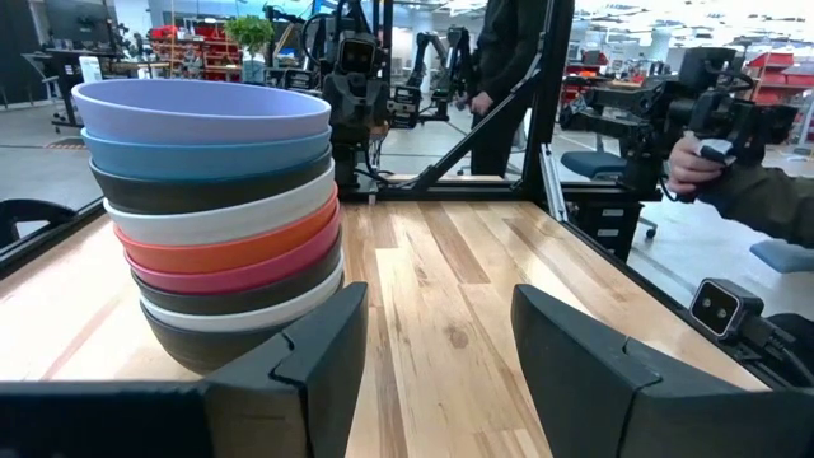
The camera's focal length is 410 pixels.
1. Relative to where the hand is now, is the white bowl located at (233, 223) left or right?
left
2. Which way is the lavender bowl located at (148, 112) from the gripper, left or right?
left
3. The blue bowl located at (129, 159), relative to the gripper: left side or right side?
left
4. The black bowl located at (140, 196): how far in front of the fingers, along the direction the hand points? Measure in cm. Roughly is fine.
11 cm
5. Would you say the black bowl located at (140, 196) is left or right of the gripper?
left
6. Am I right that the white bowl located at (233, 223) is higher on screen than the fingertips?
yes
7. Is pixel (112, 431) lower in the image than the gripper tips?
yes
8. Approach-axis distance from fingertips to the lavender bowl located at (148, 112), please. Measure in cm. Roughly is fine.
11 cm
